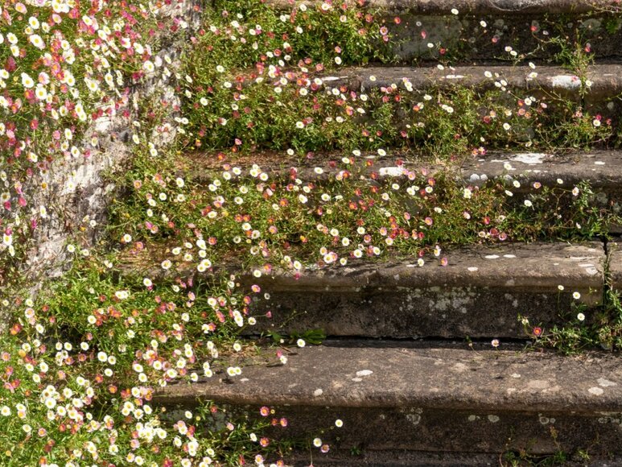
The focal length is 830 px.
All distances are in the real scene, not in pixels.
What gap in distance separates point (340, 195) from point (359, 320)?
553 millimetres

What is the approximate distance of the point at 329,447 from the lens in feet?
10.1

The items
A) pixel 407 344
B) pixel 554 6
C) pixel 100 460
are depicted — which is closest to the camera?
pixel 100 460

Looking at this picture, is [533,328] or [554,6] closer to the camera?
[533,328]

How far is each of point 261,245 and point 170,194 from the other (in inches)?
21.5

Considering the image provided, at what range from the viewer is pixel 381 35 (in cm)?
425

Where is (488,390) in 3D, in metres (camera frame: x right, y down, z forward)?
(0.63, 0.55, 2.92)

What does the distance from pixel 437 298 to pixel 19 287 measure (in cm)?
160

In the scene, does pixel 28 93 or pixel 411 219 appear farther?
pixel 411 219

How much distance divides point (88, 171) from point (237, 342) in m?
0.96

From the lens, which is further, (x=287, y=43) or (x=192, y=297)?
(x=287, y=43)

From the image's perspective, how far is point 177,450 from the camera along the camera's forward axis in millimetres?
2990

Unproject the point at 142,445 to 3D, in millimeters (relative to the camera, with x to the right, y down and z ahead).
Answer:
(-591, 746, 2932)

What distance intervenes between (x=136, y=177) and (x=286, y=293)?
0.89m

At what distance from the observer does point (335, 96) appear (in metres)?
3.95

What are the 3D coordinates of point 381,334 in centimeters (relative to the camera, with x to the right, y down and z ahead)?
(29, 41, 338)

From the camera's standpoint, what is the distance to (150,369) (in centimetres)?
312

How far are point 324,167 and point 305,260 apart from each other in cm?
53

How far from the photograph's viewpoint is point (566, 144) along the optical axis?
380cm

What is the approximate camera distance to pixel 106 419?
2.87 meters

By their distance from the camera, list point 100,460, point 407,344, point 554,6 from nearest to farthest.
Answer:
point 100,460 → point 407,344 → point 554,6

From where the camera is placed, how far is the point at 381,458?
121 inches

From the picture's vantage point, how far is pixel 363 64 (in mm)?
4242
